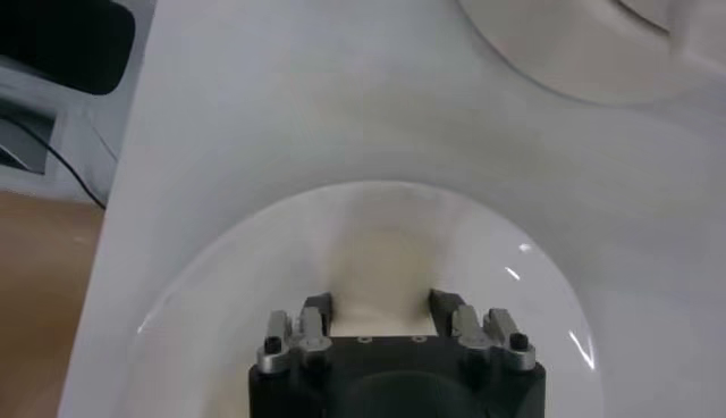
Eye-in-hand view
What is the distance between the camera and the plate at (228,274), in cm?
22.0
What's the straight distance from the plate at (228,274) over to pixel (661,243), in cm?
32.3
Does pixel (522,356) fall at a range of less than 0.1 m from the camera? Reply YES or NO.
NO
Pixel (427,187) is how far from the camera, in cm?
23.4
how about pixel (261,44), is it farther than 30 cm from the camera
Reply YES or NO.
NO
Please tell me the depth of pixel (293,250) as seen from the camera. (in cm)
22.9
